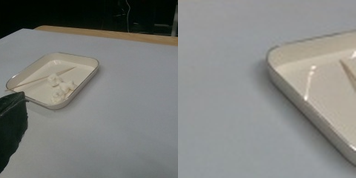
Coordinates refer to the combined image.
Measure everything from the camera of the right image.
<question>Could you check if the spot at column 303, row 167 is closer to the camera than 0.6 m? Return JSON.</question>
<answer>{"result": true}</answer>
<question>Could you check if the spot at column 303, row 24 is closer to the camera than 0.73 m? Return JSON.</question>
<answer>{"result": true}</answer>
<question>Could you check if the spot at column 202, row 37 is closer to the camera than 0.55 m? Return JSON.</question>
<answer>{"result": true}</answer>
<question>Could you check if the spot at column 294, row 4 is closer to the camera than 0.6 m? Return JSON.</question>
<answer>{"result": true}</answer>
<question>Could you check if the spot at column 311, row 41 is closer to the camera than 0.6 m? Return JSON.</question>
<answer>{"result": true}</answer>
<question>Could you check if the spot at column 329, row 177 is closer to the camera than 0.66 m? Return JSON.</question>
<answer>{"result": true}</answer>
